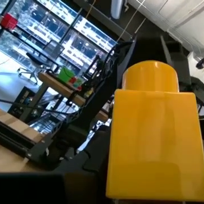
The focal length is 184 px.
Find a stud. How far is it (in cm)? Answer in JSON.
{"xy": [153, 181], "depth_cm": 6.1}
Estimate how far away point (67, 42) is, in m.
4.023
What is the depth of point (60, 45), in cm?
398.1
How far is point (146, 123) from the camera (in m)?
0.071
